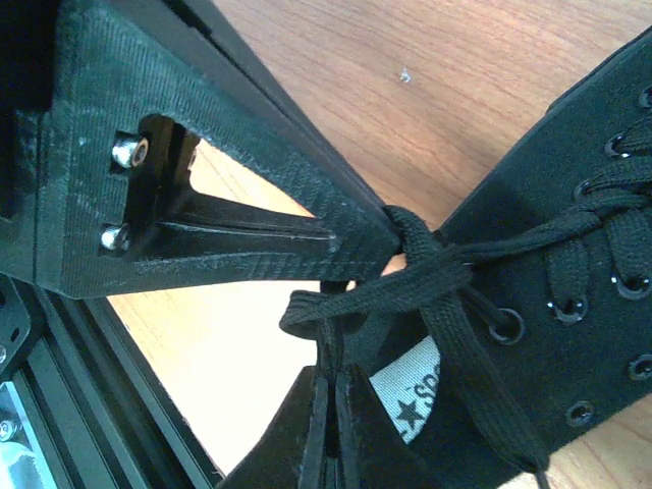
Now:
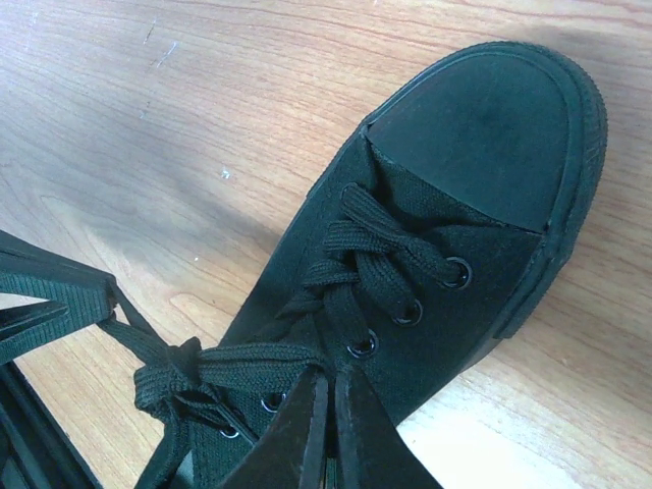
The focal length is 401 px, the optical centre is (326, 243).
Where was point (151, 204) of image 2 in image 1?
[292, 93]
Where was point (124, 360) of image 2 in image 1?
hidden
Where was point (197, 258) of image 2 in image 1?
hidden
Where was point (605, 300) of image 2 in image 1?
out of view
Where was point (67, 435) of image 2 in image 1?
[126, 327]
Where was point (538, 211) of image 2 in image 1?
out of view
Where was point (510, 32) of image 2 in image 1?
out of view
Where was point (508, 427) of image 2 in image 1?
out of view
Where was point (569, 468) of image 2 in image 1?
out of view
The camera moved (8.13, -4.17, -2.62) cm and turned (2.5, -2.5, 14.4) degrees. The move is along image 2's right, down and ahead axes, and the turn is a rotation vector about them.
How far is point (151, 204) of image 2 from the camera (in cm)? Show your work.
In image 1: (292, 93)
Lens distortion: small
Without the rotation = (292, 93) rotated by (-2.5, 2.5, -14.4) degrees = (276, 124)
Parallax in x = 276 - 151 = 125 px
Pixels from centre = 276 - 326 = -50 px
Depth = (focal length * move right - pixels from centre * move ahead) / parallax = (401 * 8.13 - (-50) * (-2.62)) / 125 = (3260.13 - 131) / 125 = 3129.13 / 125 = 25.0 cm
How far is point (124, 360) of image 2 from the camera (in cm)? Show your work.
In image 1: hidden, so can't triangulate
Depth by eye ~ 24.3 cm
